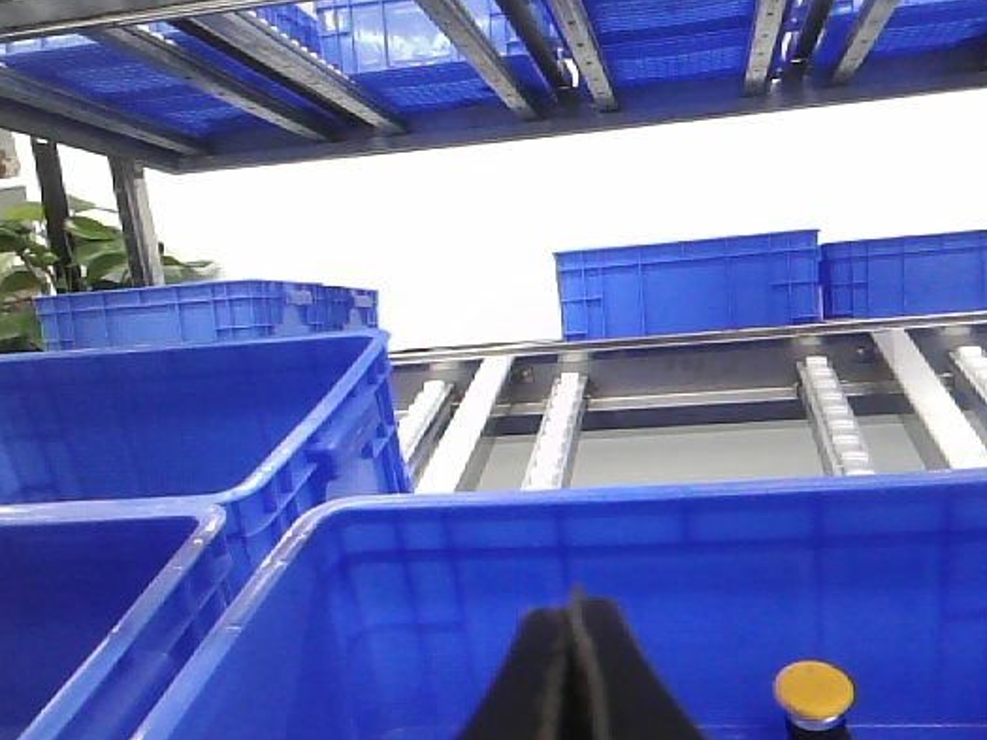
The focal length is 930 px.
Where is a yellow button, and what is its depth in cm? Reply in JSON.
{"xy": [814, 691], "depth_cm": 46.8}
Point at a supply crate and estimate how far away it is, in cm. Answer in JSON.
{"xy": [266, 428], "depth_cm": 88.9}
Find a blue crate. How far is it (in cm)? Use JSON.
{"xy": [954, 272], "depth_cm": 185.5}
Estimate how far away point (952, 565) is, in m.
0.496
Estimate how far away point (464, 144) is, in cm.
213.0
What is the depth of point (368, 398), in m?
0.769
